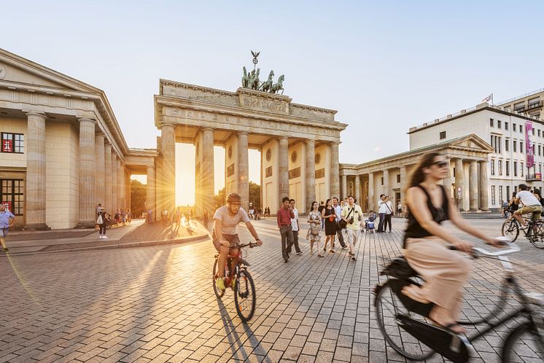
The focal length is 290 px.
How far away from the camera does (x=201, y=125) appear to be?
36969 millimetres

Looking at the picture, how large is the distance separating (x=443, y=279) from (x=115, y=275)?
24.3 ft

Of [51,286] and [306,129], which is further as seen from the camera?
[306,129]

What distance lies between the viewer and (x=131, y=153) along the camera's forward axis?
1738 inches

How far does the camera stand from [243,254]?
984cm

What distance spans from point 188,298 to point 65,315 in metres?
1.92

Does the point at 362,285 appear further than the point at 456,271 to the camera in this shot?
Yes

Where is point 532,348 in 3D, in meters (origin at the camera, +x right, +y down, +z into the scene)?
(2.19, 1.41, 2.41)

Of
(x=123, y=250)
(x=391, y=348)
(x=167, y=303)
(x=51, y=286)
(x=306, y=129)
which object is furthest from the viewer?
(x=306, y=129)

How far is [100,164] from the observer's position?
2583 cm

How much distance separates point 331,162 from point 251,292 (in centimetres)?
4325

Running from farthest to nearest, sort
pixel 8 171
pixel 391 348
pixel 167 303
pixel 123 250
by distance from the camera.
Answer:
1. pixel 8 171
2. pixel 123 250
3. pixel 167 303
4. pixel 391 348

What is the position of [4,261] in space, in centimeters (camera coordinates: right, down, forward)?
(-882, 263, 945)

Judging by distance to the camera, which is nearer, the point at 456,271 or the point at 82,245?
the point at 456,271

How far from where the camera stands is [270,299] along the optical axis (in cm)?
517

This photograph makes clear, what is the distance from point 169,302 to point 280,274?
2882 mm

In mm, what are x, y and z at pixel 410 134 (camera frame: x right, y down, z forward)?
(31143, -10600, 64688)

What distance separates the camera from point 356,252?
32.9 ft

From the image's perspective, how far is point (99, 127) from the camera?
24.3 meters

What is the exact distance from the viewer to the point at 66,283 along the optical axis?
6.61 m

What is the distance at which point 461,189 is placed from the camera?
42281 mm

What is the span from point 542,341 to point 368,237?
40.6 feet

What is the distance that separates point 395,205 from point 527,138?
2955 cm
